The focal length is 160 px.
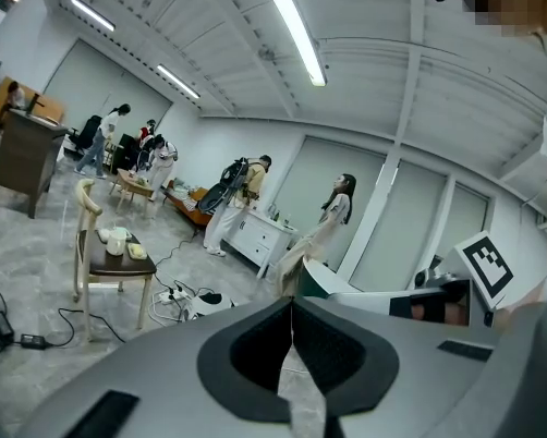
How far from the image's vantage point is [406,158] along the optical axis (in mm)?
2023

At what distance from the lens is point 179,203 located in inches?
125.72

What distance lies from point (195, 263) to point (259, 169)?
1416 millimetres

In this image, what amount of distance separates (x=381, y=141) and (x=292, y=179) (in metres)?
1.712

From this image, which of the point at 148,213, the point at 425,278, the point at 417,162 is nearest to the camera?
the point at 425,278

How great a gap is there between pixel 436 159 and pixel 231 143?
421.2 cm

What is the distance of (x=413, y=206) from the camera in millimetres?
1956

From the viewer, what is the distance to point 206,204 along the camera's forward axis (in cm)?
225.9

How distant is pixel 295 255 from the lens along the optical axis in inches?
61.50

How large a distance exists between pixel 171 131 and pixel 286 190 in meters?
4.038

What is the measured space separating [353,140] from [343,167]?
51.9 centimetres

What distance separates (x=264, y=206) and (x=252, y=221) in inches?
25.84

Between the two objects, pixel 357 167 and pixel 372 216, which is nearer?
pixel 372 216

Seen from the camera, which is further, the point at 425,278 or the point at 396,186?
the point at 396,186

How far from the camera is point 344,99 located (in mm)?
2040

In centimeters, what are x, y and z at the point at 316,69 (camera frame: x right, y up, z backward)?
(44.2, 168.9, -142.0)

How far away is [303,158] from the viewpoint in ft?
9.789

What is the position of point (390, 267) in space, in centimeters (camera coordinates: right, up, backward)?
(167.4, -71.6, -198.7)

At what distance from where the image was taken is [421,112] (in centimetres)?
144.1

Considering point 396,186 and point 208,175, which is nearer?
point 396,186

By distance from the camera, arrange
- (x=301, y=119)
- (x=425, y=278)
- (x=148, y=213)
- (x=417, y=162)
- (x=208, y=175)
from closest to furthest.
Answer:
(x=425, y=278) < (x=417, y=162) < (x=148, y=213) < (x=301, y=119) < (x=208, y=175)

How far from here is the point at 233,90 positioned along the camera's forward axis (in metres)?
3.140

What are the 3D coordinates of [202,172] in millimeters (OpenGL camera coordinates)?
(-1893, 1209, -4139)
